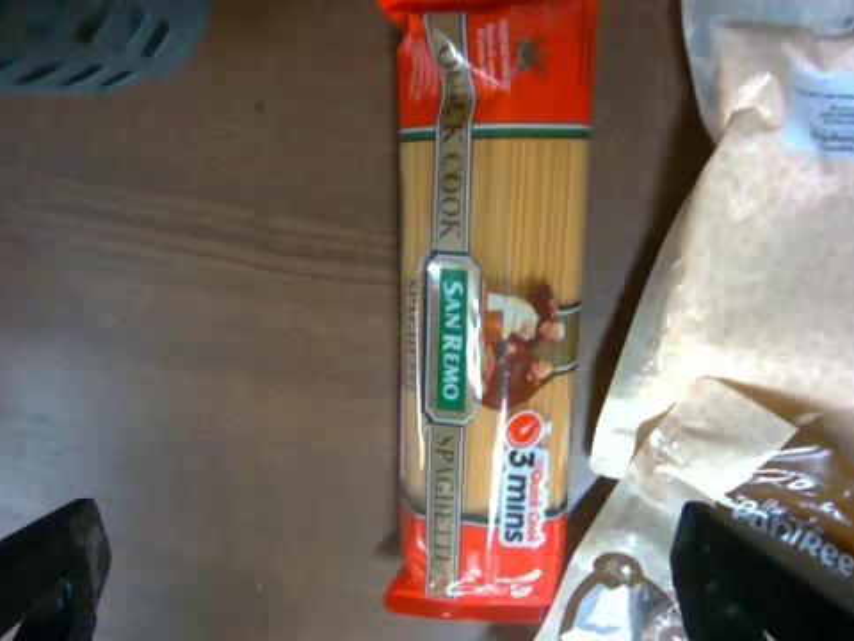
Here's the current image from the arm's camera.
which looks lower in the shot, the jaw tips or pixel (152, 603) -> Pixel (152, 603).
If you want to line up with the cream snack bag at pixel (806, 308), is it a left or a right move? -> Right.
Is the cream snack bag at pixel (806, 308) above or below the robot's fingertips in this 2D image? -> Above.
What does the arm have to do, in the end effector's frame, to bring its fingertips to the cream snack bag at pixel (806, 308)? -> Right 17.9 cm, down 2.8 cm, forward 15.7 cm.
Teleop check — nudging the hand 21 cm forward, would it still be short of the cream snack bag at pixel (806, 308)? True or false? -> False.
